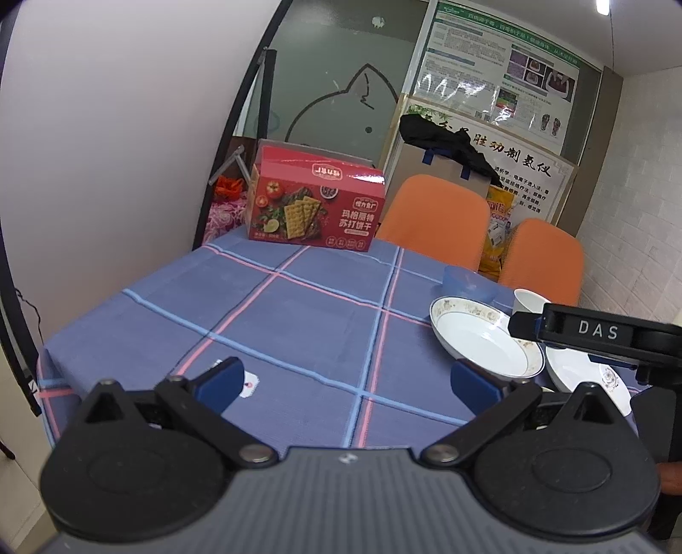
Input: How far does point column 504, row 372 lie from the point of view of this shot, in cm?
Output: 35.7cm
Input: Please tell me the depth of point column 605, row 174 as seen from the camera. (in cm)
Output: 112.2cm
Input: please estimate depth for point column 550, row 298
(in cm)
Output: 103.4cm
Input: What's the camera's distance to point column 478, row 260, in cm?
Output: 102.0cm
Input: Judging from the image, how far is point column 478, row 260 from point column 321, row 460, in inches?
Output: 41.8in
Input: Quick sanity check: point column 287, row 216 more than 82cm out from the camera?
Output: No
